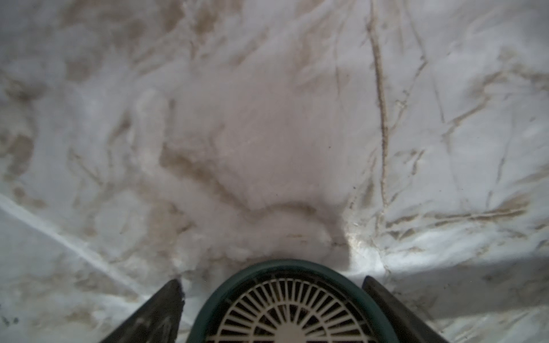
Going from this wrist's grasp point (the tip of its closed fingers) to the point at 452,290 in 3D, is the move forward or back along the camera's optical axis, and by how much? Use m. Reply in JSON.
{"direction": "forward", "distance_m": 0.019}

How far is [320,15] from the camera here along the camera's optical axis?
68mm

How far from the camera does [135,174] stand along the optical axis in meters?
0.08

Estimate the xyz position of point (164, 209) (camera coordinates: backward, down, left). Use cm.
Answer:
(-8.3, 1.2, 4.6)

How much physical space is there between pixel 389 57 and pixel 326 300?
9.1cm

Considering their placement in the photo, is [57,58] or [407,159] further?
[407,159]

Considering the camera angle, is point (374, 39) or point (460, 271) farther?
point (460, 271)

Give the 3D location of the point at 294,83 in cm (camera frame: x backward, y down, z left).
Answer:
(-7.3, -3.4, -0.9)

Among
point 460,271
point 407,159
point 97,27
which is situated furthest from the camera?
point 460,271

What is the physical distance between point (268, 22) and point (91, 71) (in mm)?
63

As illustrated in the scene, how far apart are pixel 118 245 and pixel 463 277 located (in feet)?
0.60

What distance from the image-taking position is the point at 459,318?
0.12 metres

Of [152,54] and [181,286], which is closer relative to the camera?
[152,54]

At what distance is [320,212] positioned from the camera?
0.296 ft

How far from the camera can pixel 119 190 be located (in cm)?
7.9

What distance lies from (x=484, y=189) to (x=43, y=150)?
0.632ft

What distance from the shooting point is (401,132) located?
83 mm

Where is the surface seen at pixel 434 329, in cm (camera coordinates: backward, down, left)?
(-12.3, 9.0, -10.5)

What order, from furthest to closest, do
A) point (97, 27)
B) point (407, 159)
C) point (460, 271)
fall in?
point (460, 271) > point (407, 159) > point (97, 27)

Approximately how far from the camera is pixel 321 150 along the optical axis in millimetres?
82

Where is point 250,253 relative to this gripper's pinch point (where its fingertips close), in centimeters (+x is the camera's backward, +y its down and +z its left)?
(0.2, -1.6, 1.0)

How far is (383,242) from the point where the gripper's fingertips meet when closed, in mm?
61

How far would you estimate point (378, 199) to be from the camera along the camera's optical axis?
0.299 feet

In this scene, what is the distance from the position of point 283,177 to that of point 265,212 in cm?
1.7

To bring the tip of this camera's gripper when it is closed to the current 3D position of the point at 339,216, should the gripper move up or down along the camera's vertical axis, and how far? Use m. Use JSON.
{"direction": "up", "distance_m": 0.033}

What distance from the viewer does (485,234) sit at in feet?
0.34

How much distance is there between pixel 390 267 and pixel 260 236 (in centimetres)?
7.3
